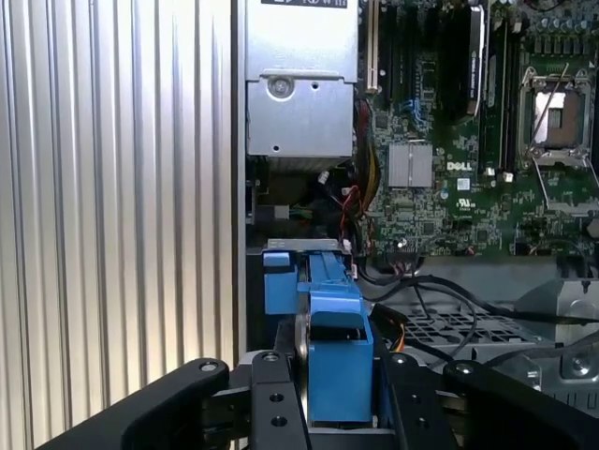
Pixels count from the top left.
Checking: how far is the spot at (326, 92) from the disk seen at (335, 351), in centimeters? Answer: 15.6 cm
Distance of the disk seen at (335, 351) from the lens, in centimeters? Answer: 12.1 cm
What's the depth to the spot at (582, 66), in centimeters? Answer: 37.6 cm
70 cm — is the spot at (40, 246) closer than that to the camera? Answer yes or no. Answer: yes
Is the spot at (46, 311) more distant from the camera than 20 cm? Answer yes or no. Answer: yes
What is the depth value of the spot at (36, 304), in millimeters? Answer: 385 mm
